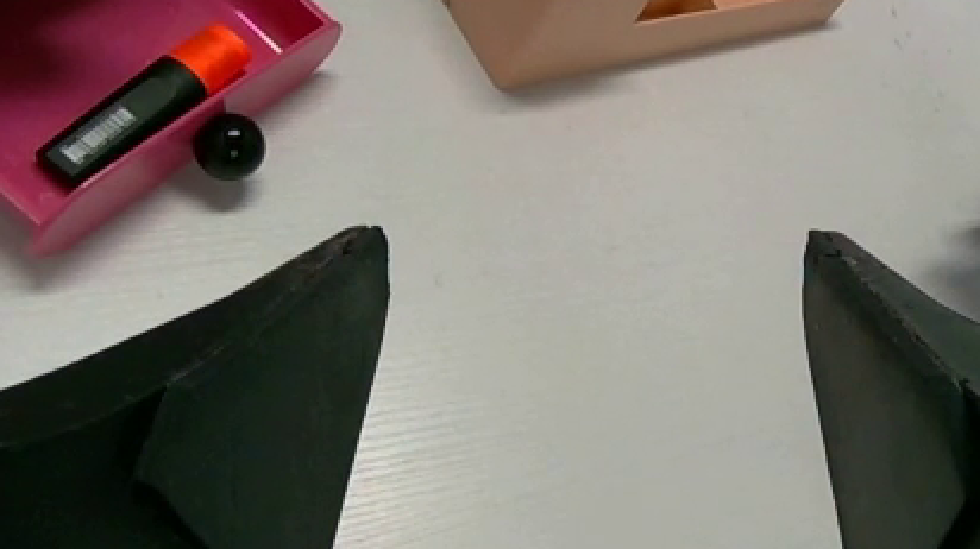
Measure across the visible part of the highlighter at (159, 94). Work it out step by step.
Real size ~ 10.4 cm
Endpoints: (45, 170), (241, 40)
Apparent size = sqrt((241 - 45)**2 + (170 - 40)**2) = 235 px
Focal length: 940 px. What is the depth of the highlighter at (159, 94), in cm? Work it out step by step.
Depth = focal length * real size / apparent size = 940 * 10.4 / 235 = 41.6 cm
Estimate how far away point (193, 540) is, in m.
0.084
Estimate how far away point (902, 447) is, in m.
0.094
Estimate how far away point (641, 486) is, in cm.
44.0
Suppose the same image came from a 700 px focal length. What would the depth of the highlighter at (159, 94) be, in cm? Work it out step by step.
Depth = focal length * real size / apparent size = 700 * 10.4 / 235 = 31.0 cm
